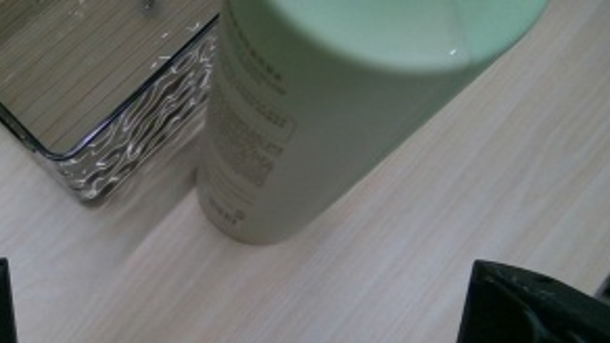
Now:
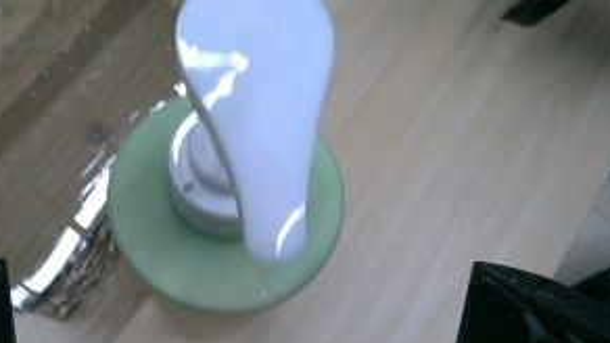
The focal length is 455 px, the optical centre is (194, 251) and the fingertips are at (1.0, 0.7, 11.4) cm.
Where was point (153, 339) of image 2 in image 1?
[194, 237]
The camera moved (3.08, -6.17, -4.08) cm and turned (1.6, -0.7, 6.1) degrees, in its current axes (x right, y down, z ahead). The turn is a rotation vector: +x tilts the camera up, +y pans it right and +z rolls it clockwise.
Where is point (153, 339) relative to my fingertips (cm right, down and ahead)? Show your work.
Same point in image 1: (194, 237)
Lens distortion: small
Corrected for the turn = (194, 237) rotated by (-1.6, 0.7, -6.1) degrees = (199, 249)
Disparity in y = 249 - 339 = -90 px
Pixels from centre = 249 - 251 = -2 px
Depth = (focal length * move down - pixels from centre * move ahead) / disparity = (455 * (-6.17) - (-2) * (-4.08)) / (-90) = (-2807.35 - 8.16) / (-90) = -2815.51 / (-90) = 31.3 cm
Right of the camera = (x - centre x) * depth / focal length = (153 - 194) * 31.3 / 455 = -2.8 cm
Down from the camera = (y - centre y) * depth / focal length = (339 - 251) * 31.3 / 455 = 6.1 cm
Offset = (right, down, depth) - fingertips = (-2.8, 6.1, 31.3) - (1.0, 0.7, 11.4) = (-3.8, 5.4, 19.9) cm
Is that point where the fingertips would close? no
